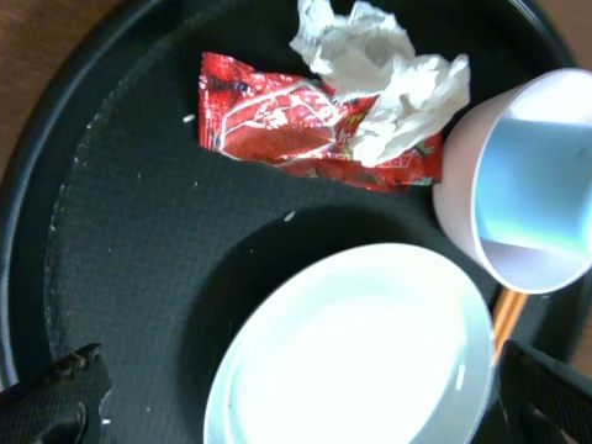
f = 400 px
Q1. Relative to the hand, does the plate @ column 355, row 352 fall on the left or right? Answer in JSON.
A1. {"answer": "right"}

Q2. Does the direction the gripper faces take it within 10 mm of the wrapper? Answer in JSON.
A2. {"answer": false}

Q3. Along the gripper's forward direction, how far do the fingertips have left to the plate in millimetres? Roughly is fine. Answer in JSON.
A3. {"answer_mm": 112}

